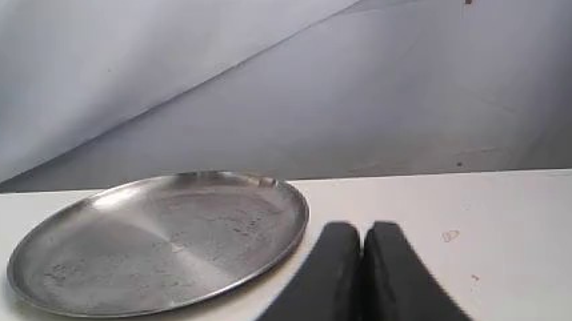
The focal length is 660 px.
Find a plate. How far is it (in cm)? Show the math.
Location: (160, 244)
Edge pixels: (9, 282), (307, 207)
Size in the image = √((307 - 9)² + (282 - 207)²) = 307 px
Actual size ≈ 26.7 cm
Distance from the camera = focal length × actual size / size in the image = 660 × 26.7 / 307 = 57.4 cm
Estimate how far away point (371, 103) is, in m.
1.014
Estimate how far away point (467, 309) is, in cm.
50.3
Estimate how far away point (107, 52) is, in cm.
95.5
